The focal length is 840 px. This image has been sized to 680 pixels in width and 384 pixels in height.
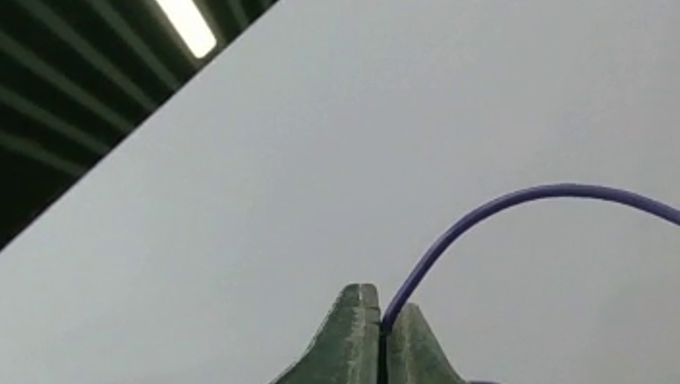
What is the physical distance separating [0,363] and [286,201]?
0.28m

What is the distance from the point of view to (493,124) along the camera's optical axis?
0.74 m

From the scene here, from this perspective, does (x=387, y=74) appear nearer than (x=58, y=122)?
Yes

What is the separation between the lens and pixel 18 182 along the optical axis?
8.960 feet

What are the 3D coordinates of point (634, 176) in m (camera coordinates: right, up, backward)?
(0.263, 0.014, -0.731)

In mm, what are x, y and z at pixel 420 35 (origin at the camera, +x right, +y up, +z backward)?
(72, 140, -748)

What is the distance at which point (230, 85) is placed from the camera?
74.6cm

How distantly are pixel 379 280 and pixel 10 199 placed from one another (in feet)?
7.67

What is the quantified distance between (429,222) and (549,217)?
0.349 ft

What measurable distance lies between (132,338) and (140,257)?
0.07m

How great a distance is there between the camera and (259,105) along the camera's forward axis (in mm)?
744

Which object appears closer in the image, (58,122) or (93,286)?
(93,286)

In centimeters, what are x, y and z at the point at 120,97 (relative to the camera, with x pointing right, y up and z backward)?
(-67.9, 29.3, -264.6)

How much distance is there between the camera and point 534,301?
0.72 meters

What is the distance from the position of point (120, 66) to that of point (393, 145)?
1.96m

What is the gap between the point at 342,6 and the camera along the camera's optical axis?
2.469 feet

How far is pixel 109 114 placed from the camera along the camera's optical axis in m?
2.66

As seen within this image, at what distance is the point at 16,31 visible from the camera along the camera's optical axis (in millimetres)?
2156

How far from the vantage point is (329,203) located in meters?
0.73

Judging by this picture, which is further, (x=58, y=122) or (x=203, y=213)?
(x=58, y=122)

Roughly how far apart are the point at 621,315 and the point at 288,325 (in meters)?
0.29
